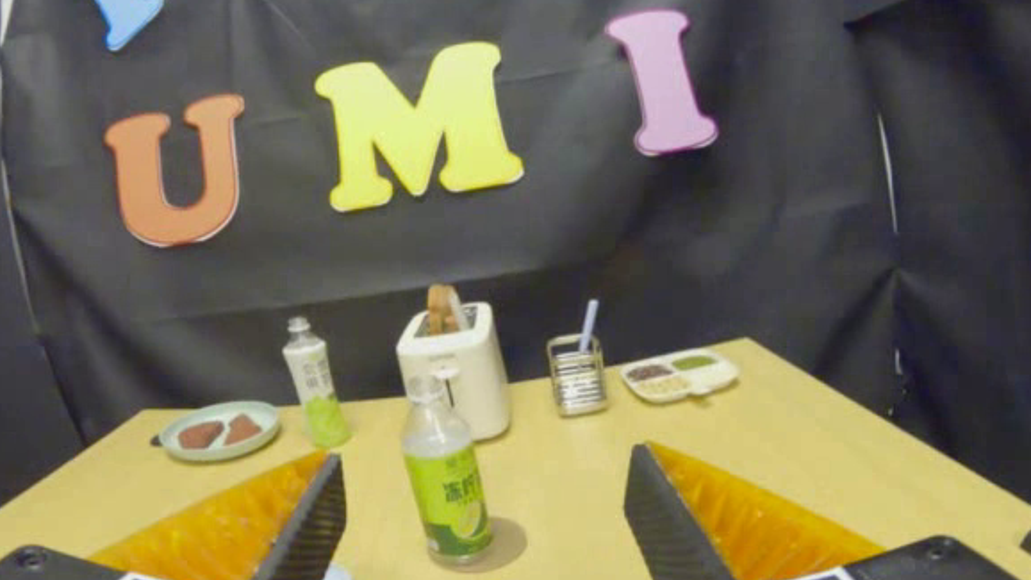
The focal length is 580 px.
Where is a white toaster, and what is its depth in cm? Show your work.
Pixel: (459, 368)
Edges: (401, 373), (501, 355)
Apparent size = √((501 − 401)² + (373 − 355)²) = 102 px
True size ≈ 12.7 cm
Depth = focal length × true size ÷ apparent size = 580 × 12.7 ÷ 102 = 72.2 cm
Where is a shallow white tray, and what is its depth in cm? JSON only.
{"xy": [682, 379], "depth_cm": 73.9}
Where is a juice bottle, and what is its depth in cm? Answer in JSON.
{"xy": [445, 484], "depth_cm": 42.1}
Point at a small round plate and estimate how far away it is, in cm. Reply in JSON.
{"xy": [218, 434], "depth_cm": 74.7}
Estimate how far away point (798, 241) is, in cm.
96.3
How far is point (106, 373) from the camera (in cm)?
97.6
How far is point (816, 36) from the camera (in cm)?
92.9
